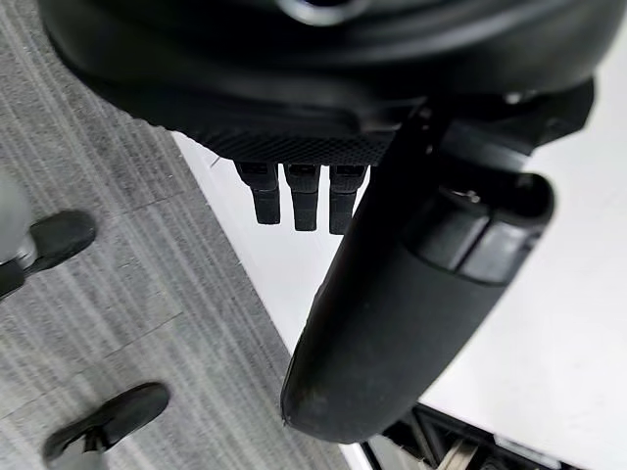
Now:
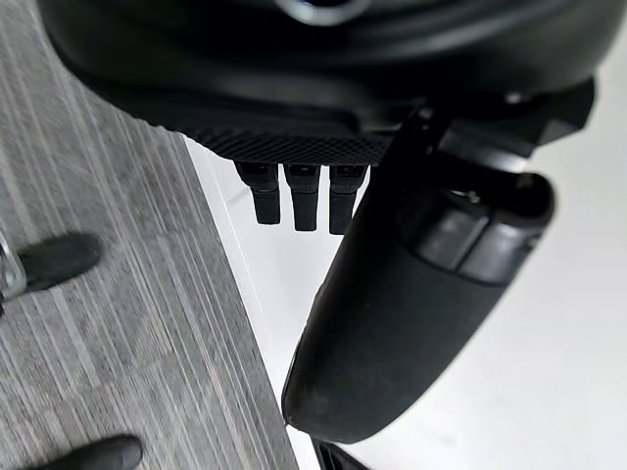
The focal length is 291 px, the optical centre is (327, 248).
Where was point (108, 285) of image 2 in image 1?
[109, 257]
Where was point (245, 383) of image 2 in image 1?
[255, 333]
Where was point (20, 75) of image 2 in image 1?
out of view
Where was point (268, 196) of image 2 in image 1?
on the gripper
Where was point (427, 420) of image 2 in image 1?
hidden
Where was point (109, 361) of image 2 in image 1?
[124, 327]
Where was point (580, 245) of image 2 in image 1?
hidden
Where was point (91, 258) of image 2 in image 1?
[88, 234]
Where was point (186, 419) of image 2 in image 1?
[206, 368]
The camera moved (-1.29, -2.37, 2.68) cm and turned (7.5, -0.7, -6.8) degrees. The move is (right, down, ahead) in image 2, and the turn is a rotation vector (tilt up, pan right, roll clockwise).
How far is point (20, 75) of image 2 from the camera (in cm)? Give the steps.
Same point in image 1: out of view, so can't triangulate
Estimated depth: about 44.4 cm
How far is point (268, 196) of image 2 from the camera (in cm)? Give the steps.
Same point in image 1: it moves with the camera, so can't triangulate
Estimated depth: about 15.2 cm
